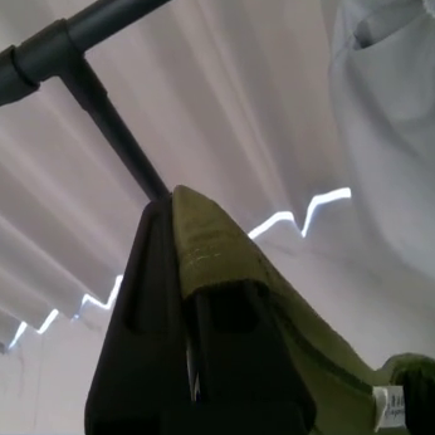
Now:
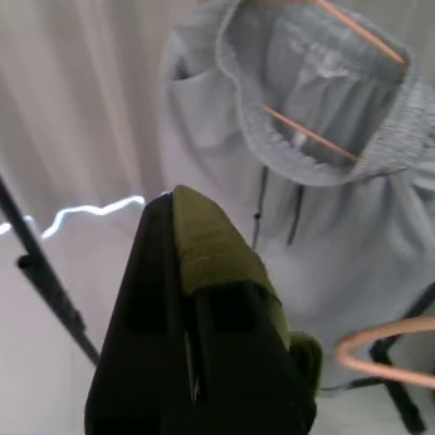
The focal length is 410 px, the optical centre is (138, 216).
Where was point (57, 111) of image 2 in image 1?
[182, 141]
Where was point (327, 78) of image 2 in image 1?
out of view
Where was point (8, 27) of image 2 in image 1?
[123, 74]
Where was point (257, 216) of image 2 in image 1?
out of view
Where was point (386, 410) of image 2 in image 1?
out of view
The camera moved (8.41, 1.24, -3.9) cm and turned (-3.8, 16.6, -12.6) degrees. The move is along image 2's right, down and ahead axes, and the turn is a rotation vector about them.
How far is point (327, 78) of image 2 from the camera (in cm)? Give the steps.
In image 1: out of view, so can't triangulate
Depth ≈ 38.9 cm
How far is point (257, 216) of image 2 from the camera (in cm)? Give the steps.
In image 1: out of view, so can't triangulate
Depth ≈ 56.1 cm
